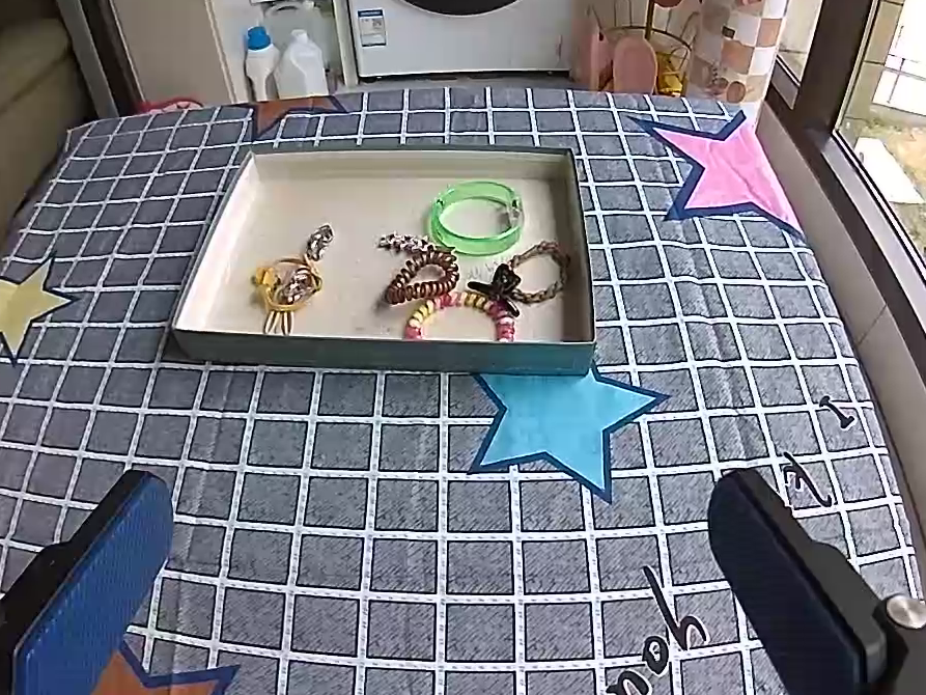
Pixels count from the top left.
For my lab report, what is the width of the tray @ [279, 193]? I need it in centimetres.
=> Approx. 30.3 centimetres.
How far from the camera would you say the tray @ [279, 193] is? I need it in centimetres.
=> Approx. 56.1 centimetres.
